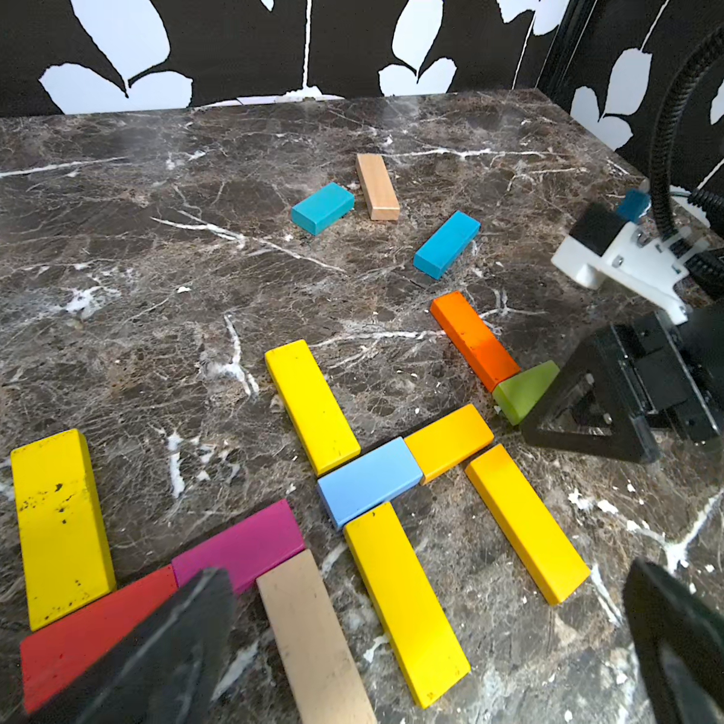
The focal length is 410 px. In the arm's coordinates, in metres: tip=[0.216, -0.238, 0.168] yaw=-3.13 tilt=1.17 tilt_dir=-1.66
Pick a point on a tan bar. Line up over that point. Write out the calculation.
Tan bar: pixel (313, 633)
Where the gripper would land: (356, 650)
Offset right in the picture ≈ -0.023 m
Offset up in the picture ≈ 0.004 m
Picture right, in the arm's axes = (cos(yaw), sin(yaw)) = (cos(-3.13), sin(-3.13)) = (-1.000, -0.012)
Picture up, in the arm's axes = (-sin(yaw), cos(yaw)) = (0.012, -1.000)
Move = offset right × picture right + offset up × picture up = -0.023 × (-1.000, -0.012) + 0.004 × (0.012, -1.000) = (0.023, -0.004) m
Goal = tip + move = (0.216, -0.238) + (0.023, -0.004) = (0.239, -0.242) m
Distance to move = √(0.023² + (-0.004)²) = 0.023 m
Lined up already (within 0.02 m)? 0.023 ≥ 0.02, so no
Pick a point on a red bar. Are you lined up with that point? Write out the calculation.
Red bar: pixel (85, 633)
Where the gripper would land: (356, 650)
Offset right in the picture ≈ -0.123 m
Offset up in the picture ≈ 0.002 m
Picture right, in the arm's axes = (cos(yaw), sin(yaw)) = (cos(-3.13), sin(-3.13)) = (-1.000, -0.012)
Picture up, in the arm's axes = (-sin(yaw), cos(yaw)) = (0.012, -1.000)
Move = offset right × picture right + offset up × picture up = -0.123 × (-1.000, -0.012) + 0.002 × (0.012, -1.000) = (0.123, -0.001) m
Goal = tip + move = (0.216, -0.238) + (0.123, -0.001) = (0.339, -0.239) m
Distance to move = √(0.123² + (-0.001)²) = 0.123 m
Lined up (within 0.02 m)? 0.123 ≥ 0.02, so no
